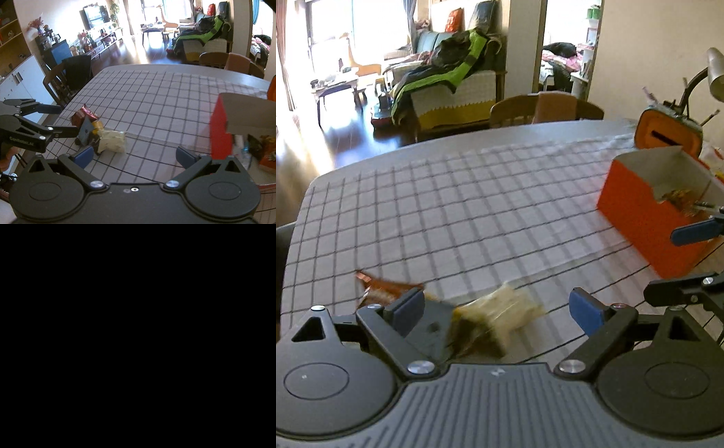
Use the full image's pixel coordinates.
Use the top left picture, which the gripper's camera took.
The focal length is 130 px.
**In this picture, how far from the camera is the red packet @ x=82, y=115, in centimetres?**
about 37.4 centimetres

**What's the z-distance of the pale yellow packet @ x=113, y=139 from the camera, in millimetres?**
about 309 millimetres

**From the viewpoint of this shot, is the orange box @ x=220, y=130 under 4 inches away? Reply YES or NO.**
NO

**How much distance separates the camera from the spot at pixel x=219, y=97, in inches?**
about 9.5 inches

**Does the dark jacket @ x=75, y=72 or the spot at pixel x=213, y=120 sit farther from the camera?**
the dark jacket @ x=75, y=72

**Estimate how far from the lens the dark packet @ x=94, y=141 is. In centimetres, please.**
about 31.6 centimetres

